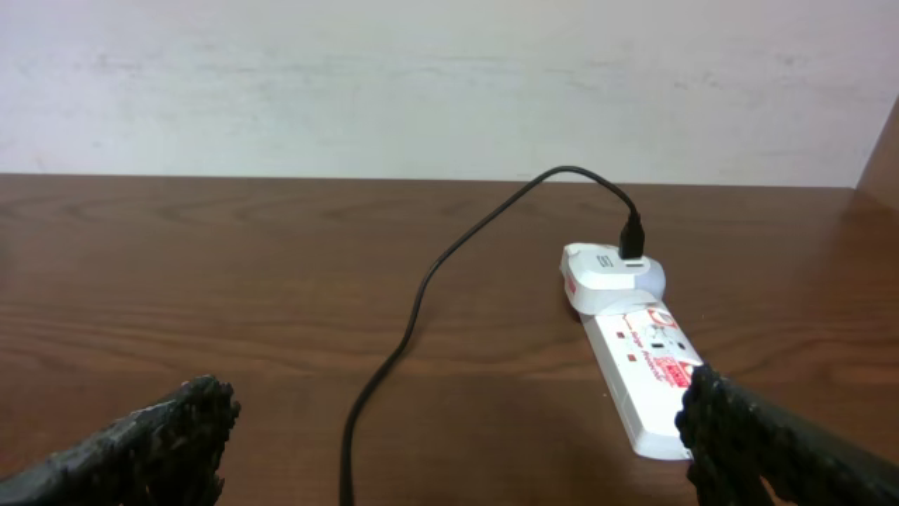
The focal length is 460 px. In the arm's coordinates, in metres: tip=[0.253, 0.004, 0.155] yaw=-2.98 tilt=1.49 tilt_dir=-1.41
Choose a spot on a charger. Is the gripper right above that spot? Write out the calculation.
Charger: pixel (604, 273)
Going straight down, the gripper lands: below the picture
Gap right in the picture: about 0.114 m
Gap up in the picture: about 0.214 m
Picture right, in the arm's axes = (cos(yaw), sin(yaw)) = (cos(-2.98), sin(-2.98)) = (-0.987, -0.161)
Picture up, in the arm's axes = (-sin(yaw), cos(yaw)) = (0.161, -0.987)
Move = gap right * picture right + gap up * picture up = 0.114 * (-0.987, -0.161) + 0.214 * (0.161, -0.987) = (-0.078, -0.230) m
New position = tip + move = (0.253, 0.004) + (-0.078, -0.230) = (0.175, -0.226) m
Length of the move = sqrt((-0.078)^2 + (-0.230)^2) = 0.243 m
Lined up (within 0.02 m)? 0.243 >= 0.02, so no
